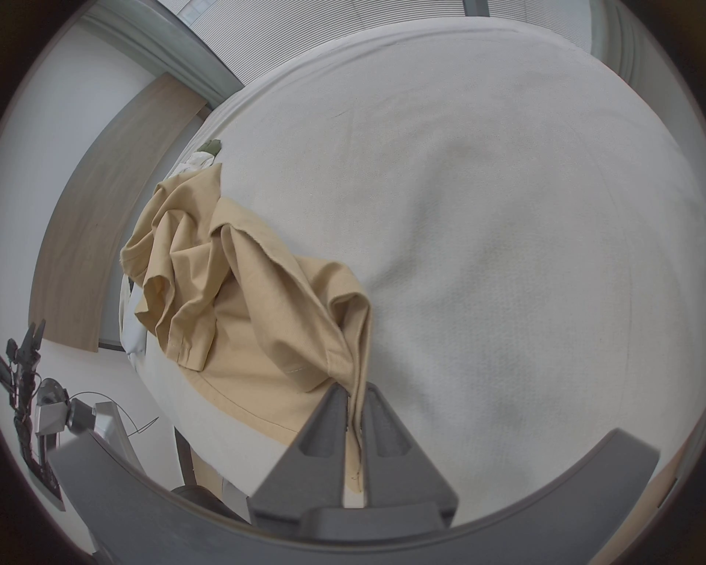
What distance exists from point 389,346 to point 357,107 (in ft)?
0.872

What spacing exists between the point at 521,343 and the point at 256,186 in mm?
300

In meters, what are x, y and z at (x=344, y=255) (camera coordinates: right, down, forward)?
(-0.006, -0.020, 0.135)

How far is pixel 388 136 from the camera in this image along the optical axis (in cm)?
14.9

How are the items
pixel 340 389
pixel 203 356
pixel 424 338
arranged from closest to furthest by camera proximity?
pixel 340 389
pixel 424 338
pixel 203 356

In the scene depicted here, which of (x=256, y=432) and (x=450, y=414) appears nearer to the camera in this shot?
(x=450, y=414)

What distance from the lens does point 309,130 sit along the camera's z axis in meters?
0.205

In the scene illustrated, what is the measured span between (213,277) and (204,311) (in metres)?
0.048

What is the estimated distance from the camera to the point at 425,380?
9.4cm

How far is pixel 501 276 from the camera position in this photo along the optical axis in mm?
90

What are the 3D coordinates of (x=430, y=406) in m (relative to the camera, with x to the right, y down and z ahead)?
(0.043, 0.067, 0.089)

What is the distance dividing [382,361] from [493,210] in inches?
4.59

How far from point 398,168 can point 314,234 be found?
86 mm

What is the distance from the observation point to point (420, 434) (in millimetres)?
87

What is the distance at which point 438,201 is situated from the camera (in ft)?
0.378

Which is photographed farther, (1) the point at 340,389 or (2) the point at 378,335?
(2) the point at 378,335

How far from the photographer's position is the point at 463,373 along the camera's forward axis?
0.087 meters

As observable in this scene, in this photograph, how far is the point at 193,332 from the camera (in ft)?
0.496

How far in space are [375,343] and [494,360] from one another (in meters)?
0.067

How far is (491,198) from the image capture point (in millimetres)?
101

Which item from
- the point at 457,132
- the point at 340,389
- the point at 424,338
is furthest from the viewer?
the point at 457,132

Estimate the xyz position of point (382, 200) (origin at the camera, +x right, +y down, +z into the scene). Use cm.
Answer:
(2.2, -6.1, 13.3)
